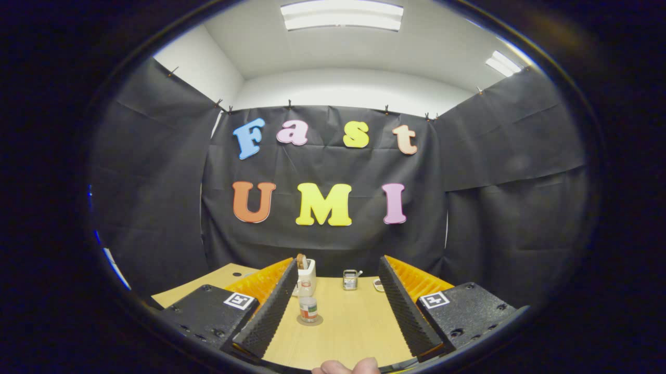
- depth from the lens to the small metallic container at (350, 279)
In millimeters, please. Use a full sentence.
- The range from the camera to the small metallic container at (350, 279) is 759 millimeters.
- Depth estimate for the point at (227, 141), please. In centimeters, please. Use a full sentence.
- The distance between the lens and the point at (227, 141) is 118.2 centimeters.
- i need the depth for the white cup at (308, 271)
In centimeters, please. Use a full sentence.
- The z-distance from the camera to the white cup at (308, 271) is 68.2 centimeters.
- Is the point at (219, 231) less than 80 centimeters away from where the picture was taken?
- no
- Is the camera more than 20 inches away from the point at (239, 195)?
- yes
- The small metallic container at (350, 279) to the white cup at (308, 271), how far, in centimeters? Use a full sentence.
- Taking depth into account, the small metallic container at (350, 279) and the white cup at (308, 271) are 23.5 centimeters apart.
